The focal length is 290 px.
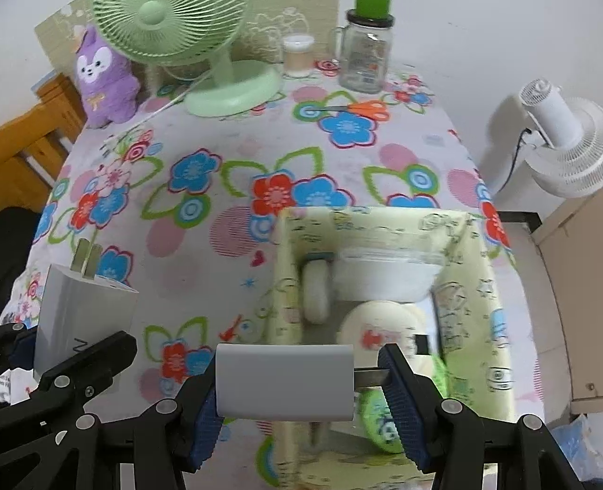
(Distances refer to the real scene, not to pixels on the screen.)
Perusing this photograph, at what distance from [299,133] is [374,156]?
0.361 ft

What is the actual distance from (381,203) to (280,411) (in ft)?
0.93

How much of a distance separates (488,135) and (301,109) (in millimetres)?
619

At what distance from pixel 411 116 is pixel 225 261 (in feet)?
1.16

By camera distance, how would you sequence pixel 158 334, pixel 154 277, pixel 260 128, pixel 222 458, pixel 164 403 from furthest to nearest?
pixel 260 128 → pixel 154 277 → pixel 158 334 → pixel 222 458 → pixel 164 403

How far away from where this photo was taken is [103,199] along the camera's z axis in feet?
1.18

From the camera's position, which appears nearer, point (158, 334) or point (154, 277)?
point (158, 334)

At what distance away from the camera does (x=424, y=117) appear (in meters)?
0.41

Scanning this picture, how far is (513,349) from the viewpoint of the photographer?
0.775 feet

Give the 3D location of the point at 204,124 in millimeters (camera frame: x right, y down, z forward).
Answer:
(-153, -194, 416)

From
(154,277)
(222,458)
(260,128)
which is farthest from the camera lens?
(260,128)

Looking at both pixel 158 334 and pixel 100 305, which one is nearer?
pixel 100 305

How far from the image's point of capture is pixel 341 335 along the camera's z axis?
0.21 metres

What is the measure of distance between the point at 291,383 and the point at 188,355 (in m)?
0.21

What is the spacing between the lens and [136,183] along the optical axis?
0.37m

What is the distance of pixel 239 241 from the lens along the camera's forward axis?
1.019 ft

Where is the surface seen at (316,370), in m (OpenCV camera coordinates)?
(0.004, 0.039, 0.084)

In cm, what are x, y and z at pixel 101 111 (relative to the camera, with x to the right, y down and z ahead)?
(-38.0, -26.8, 41.5)

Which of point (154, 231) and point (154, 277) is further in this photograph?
point (154, 231)

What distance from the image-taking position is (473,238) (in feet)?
0.64

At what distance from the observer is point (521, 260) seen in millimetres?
1059

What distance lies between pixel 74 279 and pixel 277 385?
8.9cm

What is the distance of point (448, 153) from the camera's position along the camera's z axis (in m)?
0.37
